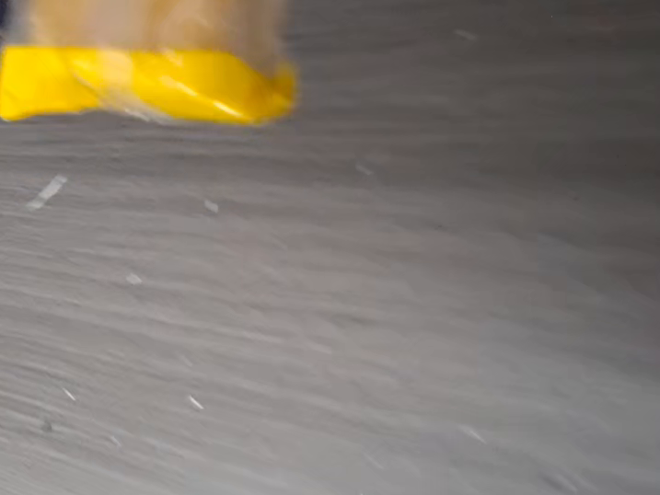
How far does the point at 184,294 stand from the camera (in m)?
0.24

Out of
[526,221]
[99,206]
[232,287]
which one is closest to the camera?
[526,221]

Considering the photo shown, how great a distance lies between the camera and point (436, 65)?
0.723 ft

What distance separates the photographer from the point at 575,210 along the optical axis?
20.5 cm

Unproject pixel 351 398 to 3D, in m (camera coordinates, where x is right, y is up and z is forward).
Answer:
(0.005, -0.047, 0.215)

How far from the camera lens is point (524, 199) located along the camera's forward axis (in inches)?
8.22

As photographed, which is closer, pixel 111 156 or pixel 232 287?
pixel 232 287

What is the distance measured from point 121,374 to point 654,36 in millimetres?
194

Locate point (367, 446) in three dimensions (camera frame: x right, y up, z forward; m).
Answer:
(0.011, -0.061, 0.211)

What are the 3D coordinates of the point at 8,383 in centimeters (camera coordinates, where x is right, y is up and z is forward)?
(-14.7, -5.8, 25.7)

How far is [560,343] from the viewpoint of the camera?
201 mm

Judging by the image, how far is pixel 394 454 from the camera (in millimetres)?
209

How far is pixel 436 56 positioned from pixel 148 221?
113 mm

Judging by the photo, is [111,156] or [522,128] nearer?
[522,128]

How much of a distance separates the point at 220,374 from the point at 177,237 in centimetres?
5.3

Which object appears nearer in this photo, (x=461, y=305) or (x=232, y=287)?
(x=461, y=305)

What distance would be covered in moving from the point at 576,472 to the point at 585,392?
2.1cm

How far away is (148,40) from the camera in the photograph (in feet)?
0.44

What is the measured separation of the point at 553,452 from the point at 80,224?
0.19 meters

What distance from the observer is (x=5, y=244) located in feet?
0.87

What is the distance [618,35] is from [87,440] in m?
0.22

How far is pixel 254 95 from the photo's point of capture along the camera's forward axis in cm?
13.6

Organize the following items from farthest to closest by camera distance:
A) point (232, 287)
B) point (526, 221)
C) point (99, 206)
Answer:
point (99, 206) → point (232, 287) → point (526, 221)
